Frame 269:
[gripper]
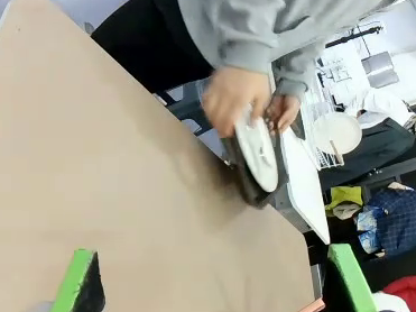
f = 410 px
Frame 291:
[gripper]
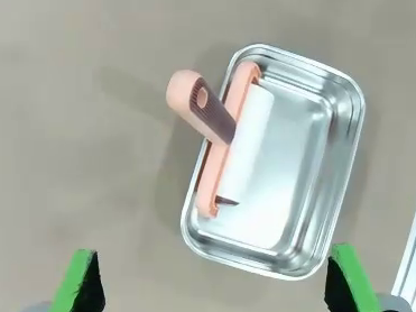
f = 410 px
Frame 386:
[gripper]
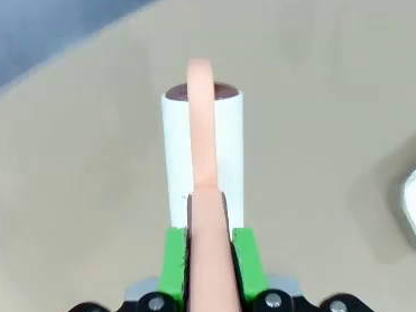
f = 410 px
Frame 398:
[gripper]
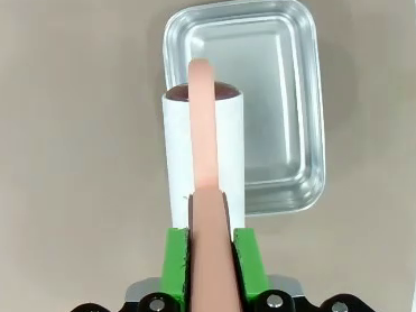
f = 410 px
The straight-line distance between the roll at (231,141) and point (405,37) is 0.267 metres.
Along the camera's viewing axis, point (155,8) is 0.376 metres out.
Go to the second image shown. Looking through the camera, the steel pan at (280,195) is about 0.384 metres away.
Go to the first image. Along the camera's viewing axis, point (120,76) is 0.600 metres out.
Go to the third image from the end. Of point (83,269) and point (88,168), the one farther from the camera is point (88,168).
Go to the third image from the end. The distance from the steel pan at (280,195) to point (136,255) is 0.147 metres.
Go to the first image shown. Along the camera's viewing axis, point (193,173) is 0.728 metres out.
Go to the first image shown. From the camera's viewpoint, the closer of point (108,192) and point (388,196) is point (108,192).
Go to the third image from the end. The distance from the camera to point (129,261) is 0.365 metres.
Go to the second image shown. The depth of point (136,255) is 0.366 metres.
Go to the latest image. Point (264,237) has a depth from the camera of 0.422 metres.
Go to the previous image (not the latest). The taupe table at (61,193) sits 0.459 metres from the camera.
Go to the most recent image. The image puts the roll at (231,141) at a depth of 0.201 metres.
